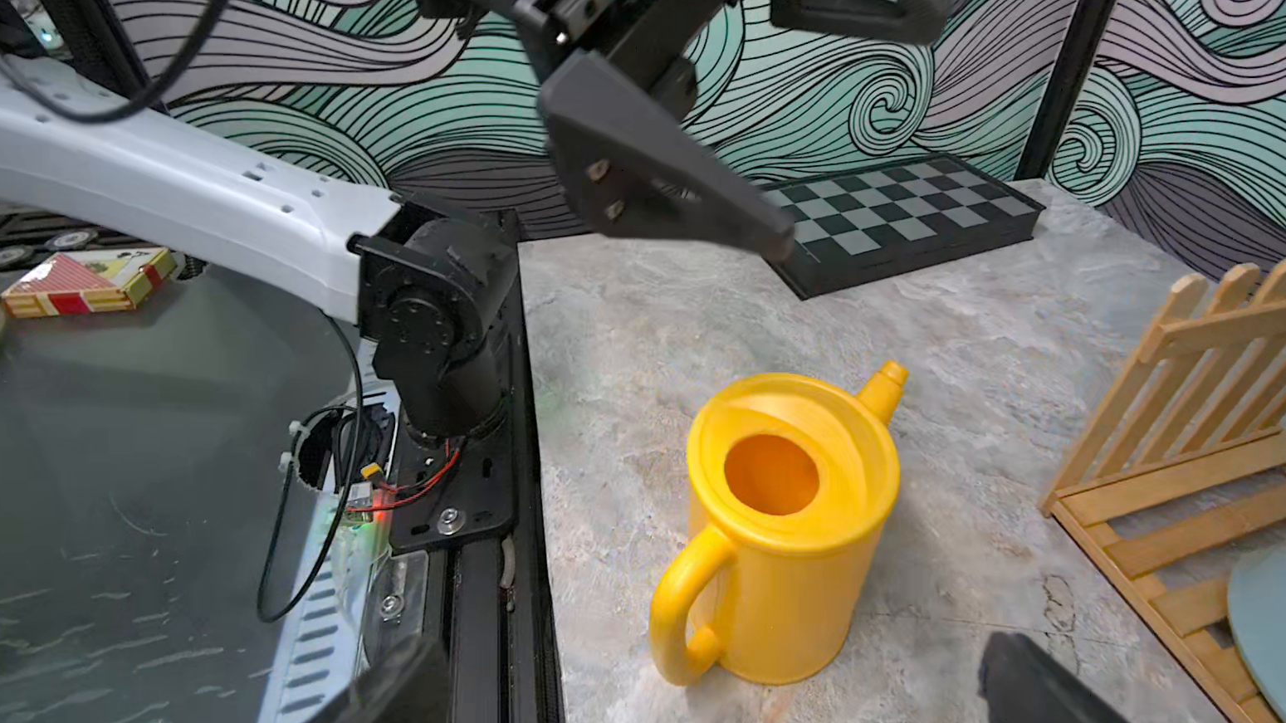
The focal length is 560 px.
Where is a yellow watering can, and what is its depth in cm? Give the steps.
Pixel: (790, 446)
Edge pixels: (746, 678), (812, 379)
Span in the image = sqrt((812 - 746)^2 + (678 - 379)^2) = 306 px
True span ≈ 14.2 cm
Depth = focal length * true span / span in the image = 560 * 14.2 / 306 = 26.0 cm
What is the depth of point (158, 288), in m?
0.493
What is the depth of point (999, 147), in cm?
79.3
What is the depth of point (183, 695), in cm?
26.5
